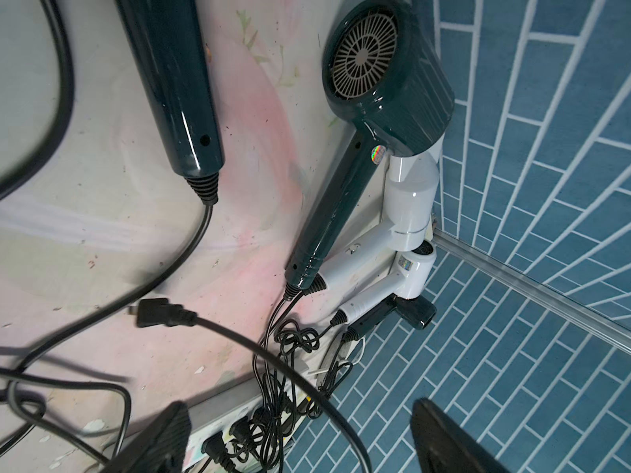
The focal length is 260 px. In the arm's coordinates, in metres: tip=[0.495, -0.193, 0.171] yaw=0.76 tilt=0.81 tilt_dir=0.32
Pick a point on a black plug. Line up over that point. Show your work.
Black plug: at (157, 312)
Spot straight below the gripper: (142, 212)
Offset right in the image ≈ -0.023 m (measured parallel to the ground, though from here the point appears right of the landing spot)
Offset up in the image ≈ -0.065 m
Image right, in the arm's axes = (cos(yaw), sin(yaw)) = (cos(0.76), sin(0.76)) = (0.725, 0.689)
Image up, in the arm's axes = (-sin(yaw), cos(yaw)) = (-0.689, 0.725)
Move = offset right × image right + offset up × image up = -0.023 × (0.725, 0.689) + (-0.065) × (-0.689, 0.725) = (0.028, -0.063) m
Target = tip + move = (0.495, -0.193) + (0.028, -0.063) = (0.523, -0.256) m
Distance to move = √(0.028² + (-0.063)²) = 0.069 m
Already lined up (within 0.02 m)? 0.069 ≥ 0.02, so no
